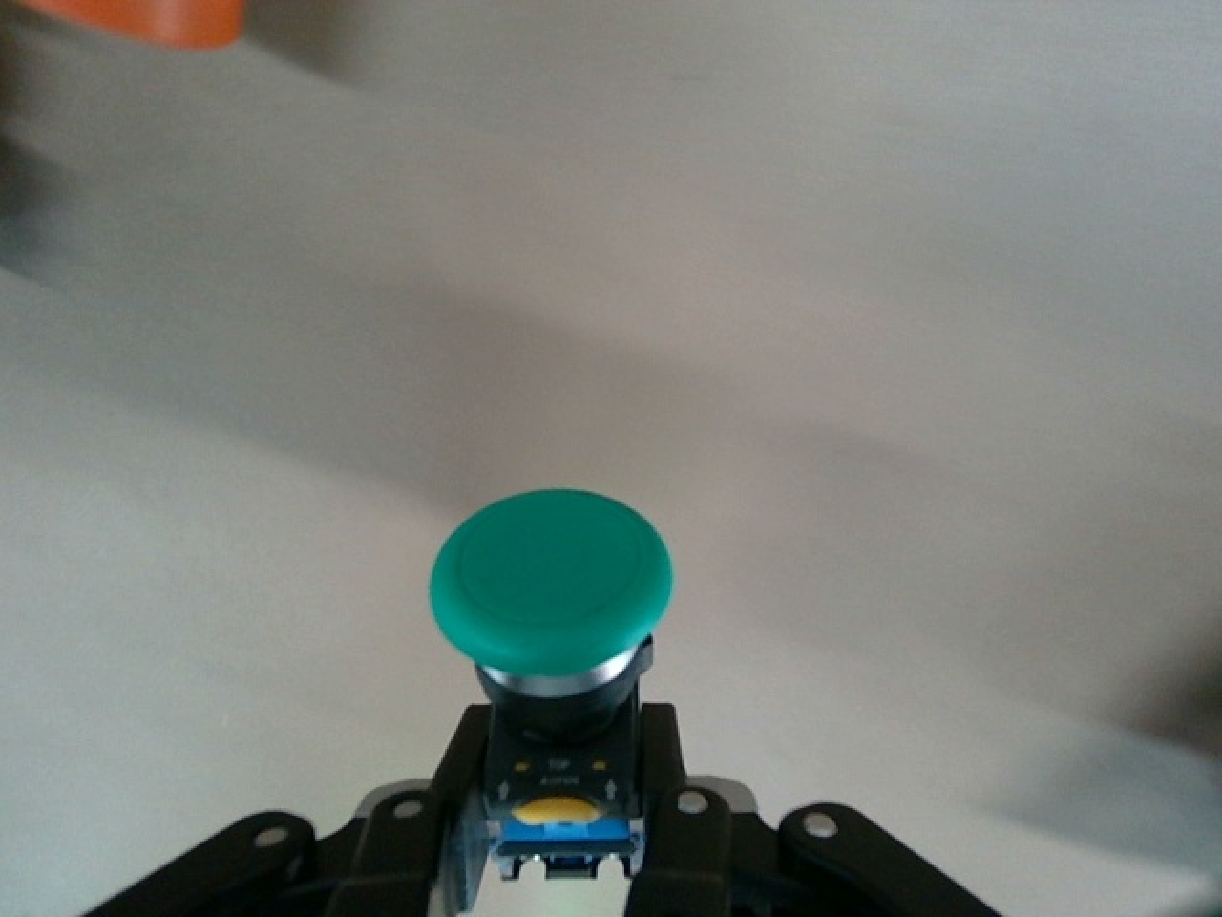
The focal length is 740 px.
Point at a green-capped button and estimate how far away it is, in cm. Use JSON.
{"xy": [548, 583], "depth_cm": 11.9}
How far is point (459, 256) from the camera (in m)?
0.19
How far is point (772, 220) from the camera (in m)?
0.18
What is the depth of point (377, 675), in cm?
30.1
